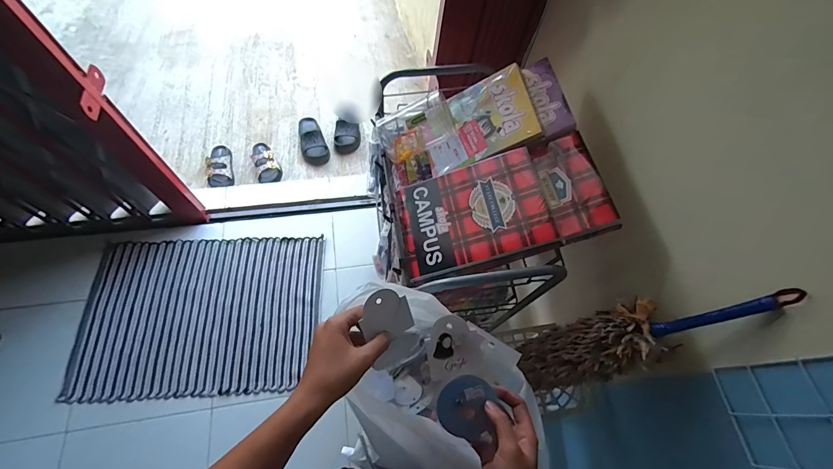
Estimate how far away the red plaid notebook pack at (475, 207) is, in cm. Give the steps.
Endpoints: (400, 234), (542, 193)
True span: about 25.0 cm
Span in pixels = sqrt((542 - 400)^2 + (234 - 193)^2) = 148 px
Focal length: about 370 px
Depth = focal length * true span / span in pixels = 370 * 25.0 / 148 = 62.5 cm
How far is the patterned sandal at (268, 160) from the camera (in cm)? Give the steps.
Endpoints: (260, 142), (272, 182)
True span: about 17.3 cm
Span in pixels = sqrt((272 - 260)^2 + (182 - 142)^2) = 42 px
Depth = focal length * true span / span in pixels = 370 * 17.3 / 42 = 152.4 cm
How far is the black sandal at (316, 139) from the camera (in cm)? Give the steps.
Endpoints: (301, 119), (321, 166)
True span: about 22.3 cm
Span in pixels = sqrt((321 - 301)^2 + (166 - 119)^2) = 51 px
Depth = focal length * true span / span in pixels = 370 * 22.3 / 51 = 161.8 cm
